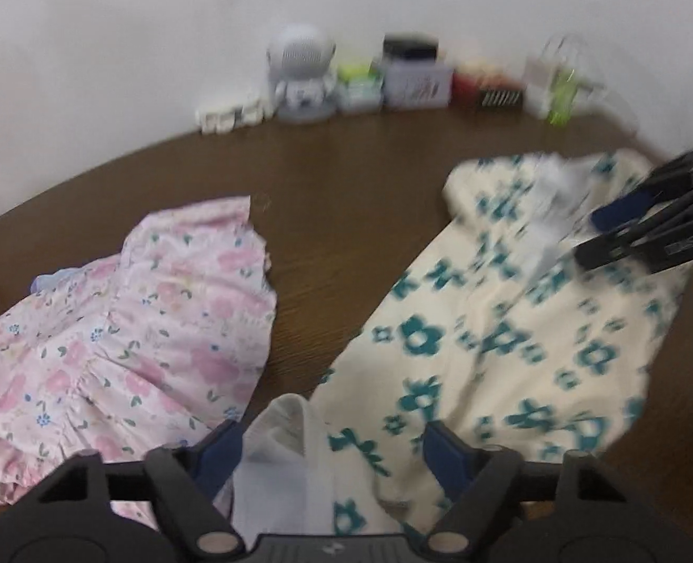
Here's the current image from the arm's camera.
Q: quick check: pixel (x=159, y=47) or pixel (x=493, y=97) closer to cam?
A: pixel (x=159, y=47)
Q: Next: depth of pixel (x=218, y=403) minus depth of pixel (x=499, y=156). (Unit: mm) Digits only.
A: -184
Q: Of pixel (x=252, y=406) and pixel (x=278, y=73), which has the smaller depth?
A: pixel (x=252, y=406)
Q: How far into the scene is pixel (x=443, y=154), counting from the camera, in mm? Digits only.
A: 393
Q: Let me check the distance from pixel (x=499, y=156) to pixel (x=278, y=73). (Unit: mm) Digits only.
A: 277
